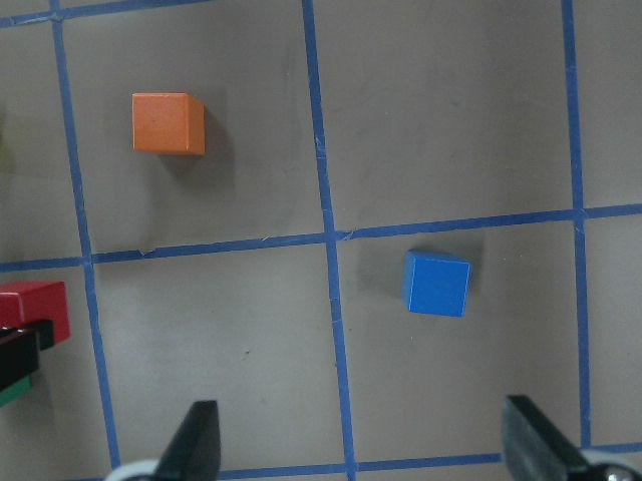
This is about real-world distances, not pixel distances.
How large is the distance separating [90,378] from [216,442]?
1.328 feet

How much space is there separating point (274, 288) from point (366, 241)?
0.102 metres

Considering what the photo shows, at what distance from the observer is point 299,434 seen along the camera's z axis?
47.6cm

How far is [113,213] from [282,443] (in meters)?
0.288

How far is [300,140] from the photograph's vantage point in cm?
44.6

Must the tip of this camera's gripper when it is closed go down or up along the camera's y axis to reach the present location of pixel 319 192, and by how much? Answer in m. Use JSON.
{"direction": "up", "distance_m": 0.104}

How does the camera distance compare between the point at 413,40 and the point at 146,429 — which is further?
the point at 146,429

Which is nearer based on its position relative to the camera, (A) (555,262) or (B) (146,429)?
(A) (555,262)

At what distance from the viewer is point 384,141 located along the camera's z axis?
442 mm

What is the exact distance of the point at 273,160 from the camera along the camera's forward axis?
0.449 metres

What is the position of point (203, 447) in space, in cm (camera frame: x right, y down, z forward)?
(-3.3, 5.6, 12.7)

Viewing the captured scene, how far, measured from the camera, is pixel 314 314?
1.518ft

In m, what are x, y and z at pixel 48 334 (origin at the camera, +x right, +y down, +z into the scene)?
(-0.209, 0.072, 0.355)

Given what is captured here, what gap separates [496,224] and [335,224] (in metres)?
0.153

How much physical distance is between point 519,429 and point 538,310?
1.163ft

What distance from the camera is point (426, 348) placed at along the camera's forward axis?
461 mm

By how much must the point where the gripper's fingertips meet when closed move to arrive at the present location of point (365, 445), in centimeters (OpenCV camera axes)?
(3.1, 15.1, 31.4)

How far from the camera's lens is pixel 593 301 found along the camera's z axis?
1.471ft

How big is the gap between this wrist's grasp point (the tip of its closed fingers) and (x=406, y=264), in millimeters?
291

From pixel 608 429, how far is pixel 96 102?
0.597 metres

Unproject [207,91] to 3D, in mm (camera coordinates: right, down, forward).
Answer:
(-111, -142, 446)

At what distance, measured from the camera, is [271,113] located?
0.445 metres

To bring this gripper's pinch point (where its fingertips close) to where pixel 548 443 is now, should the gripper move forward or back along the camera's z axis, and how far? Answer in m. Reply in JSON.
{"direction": "back", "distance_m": 0.044}

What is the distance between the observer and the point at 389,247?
1.484 feet
